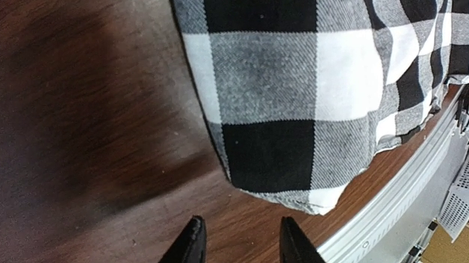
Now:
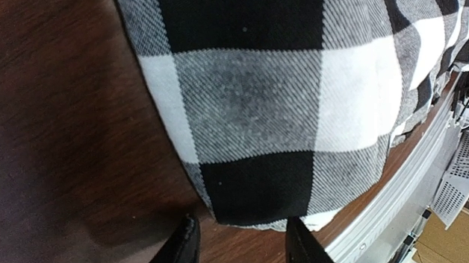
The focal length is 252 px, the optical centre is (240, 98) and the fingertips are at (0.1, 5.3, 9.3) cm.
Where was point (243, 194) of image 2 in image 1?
[255, 156]
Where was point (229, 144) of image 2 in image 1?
[246, 109]
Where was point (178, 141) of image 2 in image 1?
[206, 103]
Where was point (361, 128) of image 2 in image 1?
[352, 99]
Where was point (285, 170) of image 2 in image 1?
[291, 137]
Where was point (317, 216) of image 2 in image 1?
[320, 193]
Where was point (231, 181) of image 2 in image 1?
[245, 141]
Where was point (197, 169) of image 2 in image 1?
[219, 129]
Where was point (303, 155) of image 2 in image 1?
[306, 124]
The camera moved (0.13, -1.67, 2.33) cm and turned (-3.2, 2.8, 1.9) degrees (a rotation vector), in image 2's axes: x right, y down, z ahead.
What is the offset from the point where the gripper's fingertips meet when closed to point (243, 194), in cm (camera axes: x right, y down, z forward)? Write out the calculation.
Same point in image 1: (255, 156)
Lens distortion: too large to triangulate
Depth by eye ≈ 8.8 cm
Right of the camera ≈ 0.1 cm
Down from the camera ≈ 3.6 cm
Offset = (right, down, depth) - fingertips = (0.1, 3.6, 8.8) - (0.1, 5.3, 9.3) = (0.0, -1.7, -0.5) cm
Would the fingertips close on that exact spot? maybe
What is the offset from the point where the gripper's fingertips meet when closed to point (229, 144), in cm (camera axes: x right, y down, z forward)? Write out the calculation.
Same point in image 1: (246, 109)
Lens distortion: small
Without the rotation = (246, 109) rotated by (3.2, -2.8, -1.9) degrees = (234, 95)
Disparity in y = 95 - 144 = -49 px
Pixels from centre = 95 - 98 = -3 px
Depth = (focal length × move down - pixels from centre × move ahead) / disparity = (252 × (-1.67) - (-3) × 2.33) / (-49) = (-420.84 - (-6.99)) / (-49) = -413.85 / (-49) = 8.4 cm
Right of the camera = (x - centre x) × depth / focal length = (229 - 240) × 8.4 / 252 = -0.4 cm
Down from the camera = (y - centre y) × depth / focal length = (144 - 98) × 8.4 / 252 = 1.5 cm
Offset = (right, down, depth) - fingertips = (-0.4, 1.5, 8.4) - (0.1, 5.3, 9.3) = (-0.5, -3.8, -0.9) cm
Would the fingertips close on that exact spot? no
